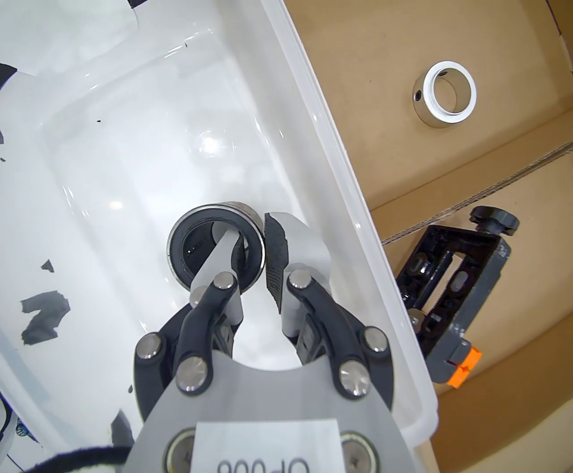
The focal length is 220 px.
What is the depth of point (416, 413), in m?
0.101
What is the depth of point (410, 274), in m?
0.180
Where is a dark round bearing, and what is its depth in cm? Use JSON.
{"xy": [179, 251], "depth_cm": 12.4}
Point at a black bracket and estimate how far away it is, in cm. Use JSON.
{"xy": [452, 291], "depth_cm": 14.0}
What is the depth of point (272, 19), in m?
0.079
